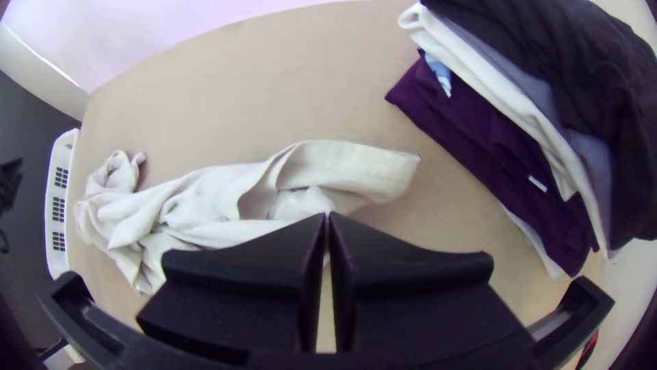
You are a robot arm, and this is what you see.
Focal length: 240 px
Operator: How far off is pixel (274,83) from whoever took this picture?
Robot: Approximately 296 mm.
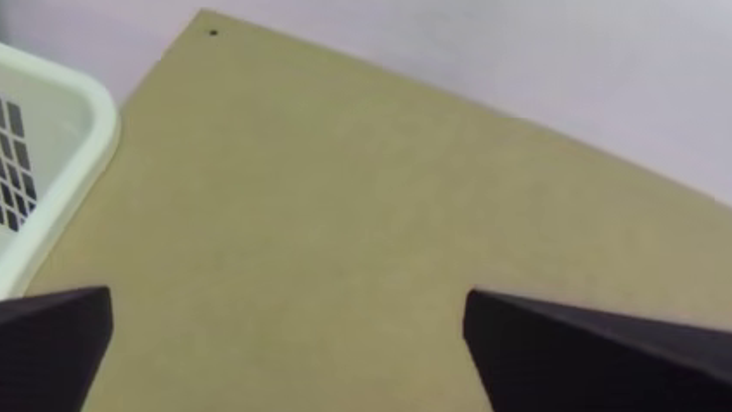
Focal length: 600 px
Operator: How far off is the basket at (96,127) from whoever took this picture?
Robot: Approximately 366 mm.
